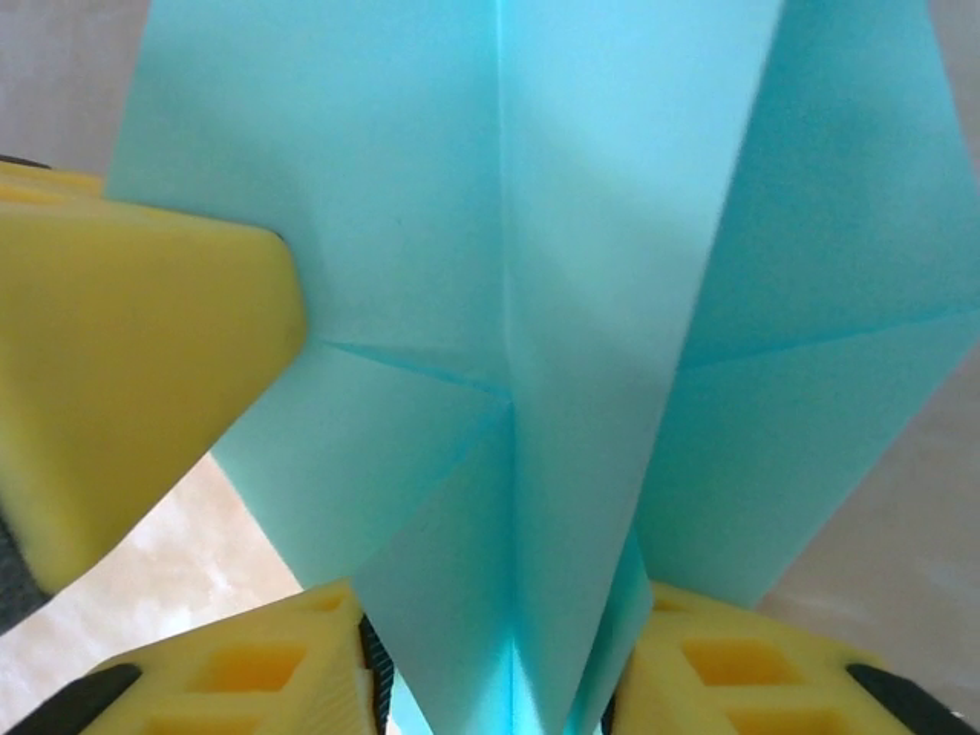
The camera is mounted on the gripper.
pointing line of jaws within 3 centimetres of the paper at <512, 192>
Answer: No
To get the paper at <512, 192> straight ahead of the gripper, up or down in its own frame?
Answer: Up
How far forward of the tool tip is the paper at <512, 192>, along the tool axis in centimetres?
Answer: Roughly 1.1 centimetres
